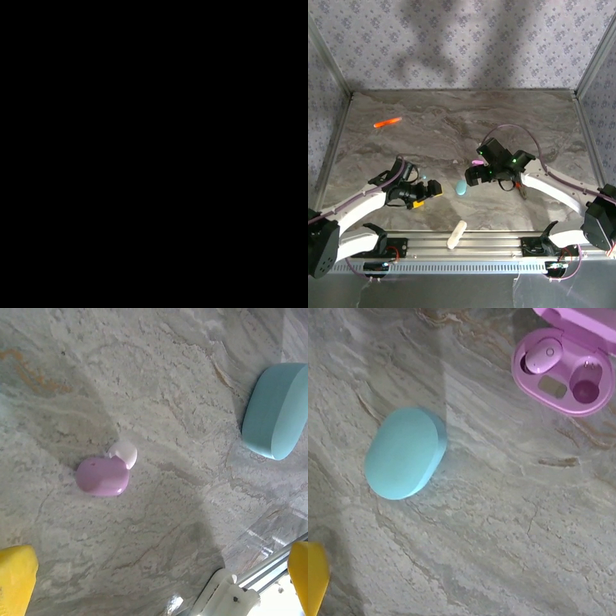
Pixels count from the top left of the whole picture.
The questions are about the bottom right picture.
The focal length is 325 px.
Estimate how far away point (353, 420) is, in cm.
23.0
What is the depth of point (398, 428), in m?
0.194
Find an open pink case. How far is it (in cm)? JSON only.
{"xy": [590, 317], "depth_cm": 14.2}
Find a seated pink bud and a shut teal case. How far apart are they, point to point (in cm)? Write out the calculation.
Seated pink bud: at (540, 359), depth ≈ 17.5 cm
Shut teal case: at (406, 452), depth ≈ 19.3 cm
Gap in the image plane ≈ 9.3 cm
Depth gap = 19.3 - 17.5 = 1.8 cm
Total distance = √(gap in the image plane² + depth gap²) = √(9.3² + 1.8²) = 9.5 cm
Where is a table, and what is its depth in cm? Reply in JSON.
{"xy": [549, 508], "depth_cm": 20.1}
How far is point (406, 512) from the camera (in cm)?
22.2
